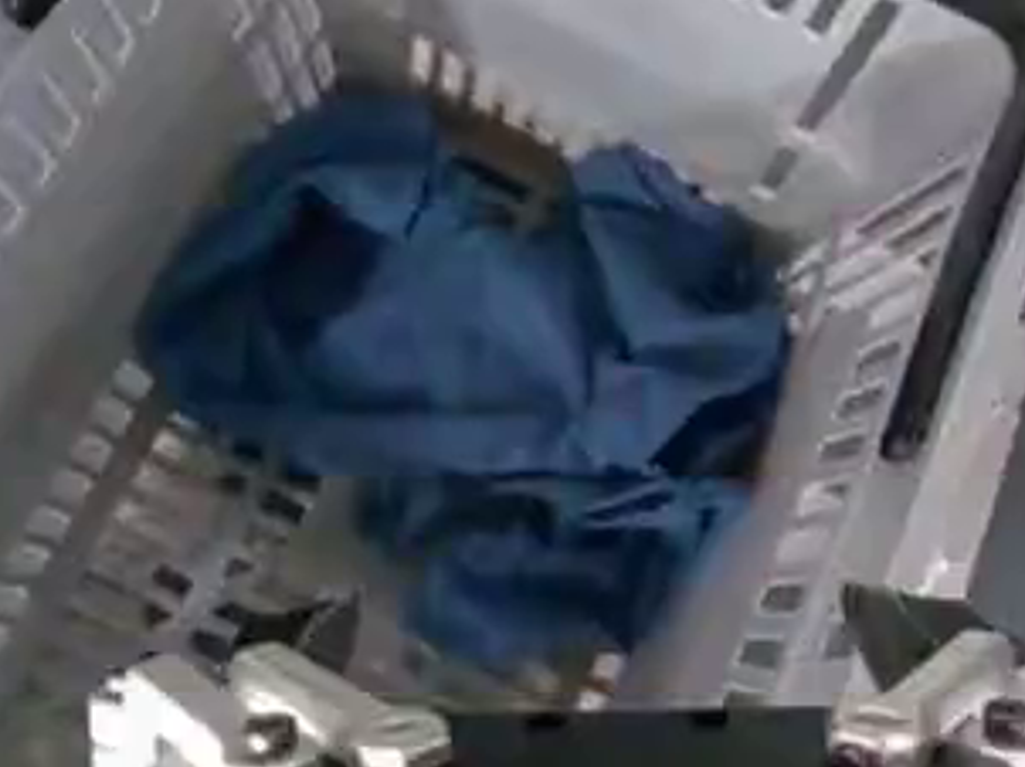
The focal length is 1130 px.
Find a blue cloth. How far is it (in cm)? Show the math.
Position in the image: (463, 358)
Endpoints: (360, 513), (625, 147)
Apparent size = √((625 - 360)² + (513 - 147)²) = 452 px
Real size ≈ 19.7 cm
Depth = focal length × real size / apparent size = 1130 × 19.7 / 452 = 49.2 cm
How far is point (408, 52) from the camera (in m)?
0.51
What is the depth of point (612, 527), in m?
0.47
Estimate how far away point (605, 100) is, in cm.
48.6
